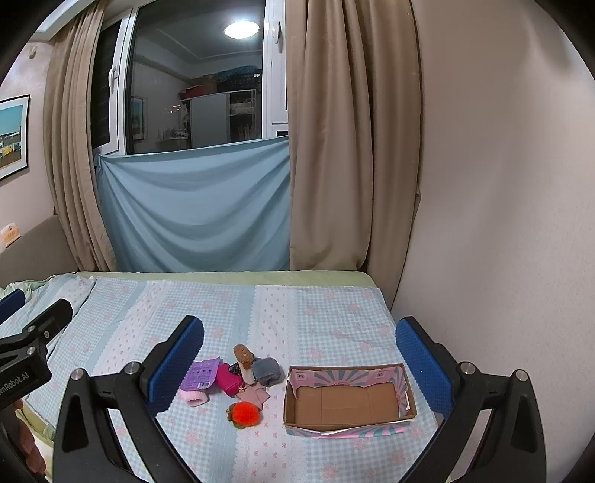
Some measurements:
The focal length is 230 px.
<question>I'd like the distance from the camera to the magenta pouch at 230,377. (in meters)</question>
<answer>0.560 m</answer>
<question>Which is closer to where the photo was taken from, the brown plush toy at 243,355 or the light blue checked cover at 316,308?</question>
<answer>The brown plush toy</answer>
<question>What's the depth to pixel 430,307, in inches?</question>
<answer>30.9 in</answer>
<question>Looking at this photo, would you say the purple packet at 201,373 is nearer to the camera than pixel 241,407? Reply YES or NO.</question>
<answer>NO</answer>
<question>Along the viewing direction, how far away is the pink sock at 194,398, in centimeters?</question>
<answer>50.0 cm</answer>
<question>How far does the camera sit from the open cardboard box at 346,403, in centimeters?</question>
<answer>51.7 cm</answer>
